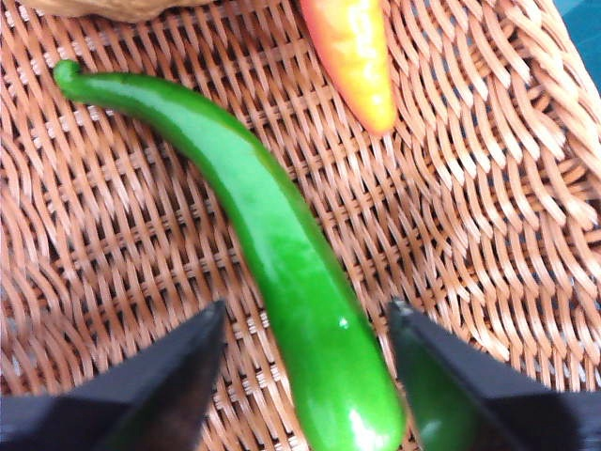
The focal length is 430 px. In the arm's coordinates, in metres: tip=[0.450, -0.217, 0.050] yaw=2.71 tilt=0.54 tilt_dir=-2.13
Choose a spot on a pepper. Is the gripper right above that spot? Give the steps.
Pepper: at (273, 245)
Spot straight below the gripper: (307, 312)
Gap right in the picture ≈ -0.011 m
Gap up in the picture ≈ 0.020 m
Picture right, in the arm's axes = (cos(yaw), sin(yaw)) = (cos(2.71), sin(2.71)) = (-0.908, 0.418)
Picture up, in the arm's axes = (-sin(yaw), cos(yaw)) = (-0.418, -0.908)
Move = gap right · picture right + gap up · picture up = -0.011 · (-0.908, 0.418) + 0.020 · (-0.418, -0.908) = (0.002, -0.023) m
New position = tip + move = (0.450, -0.217) + (0.002, -0.023) = (0.452, -0.240) m
Length of the move = √(0.002² + (-0.023)²) = 0.023 m
Lined up (within 0.02 m)? 0.023 ≥ 0.02, so no
